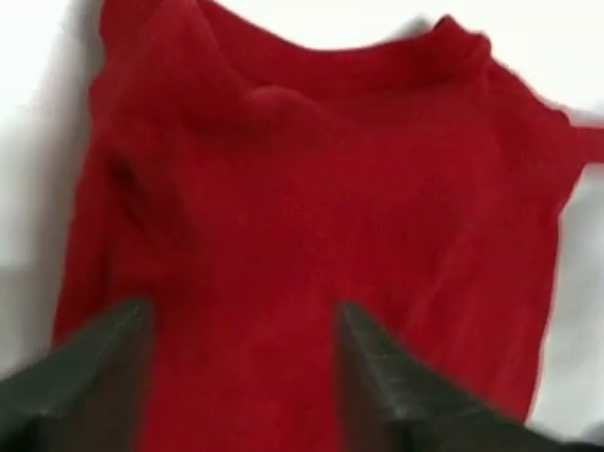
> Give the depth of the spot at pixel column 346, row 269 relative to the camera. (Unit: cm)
25.6 centimetres.
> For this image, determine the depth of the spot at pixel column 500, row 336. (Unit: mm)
357 millimetres.
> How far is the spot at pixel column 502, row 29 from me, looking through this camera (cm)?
31.8 centimetres.
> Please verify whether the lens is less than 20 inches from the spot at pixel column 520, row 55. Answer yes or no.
Yes.
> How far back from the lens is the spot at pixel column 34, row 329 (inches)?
7.7 inches.
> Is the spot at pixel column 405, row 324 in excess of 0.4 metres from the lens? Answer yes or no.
No.
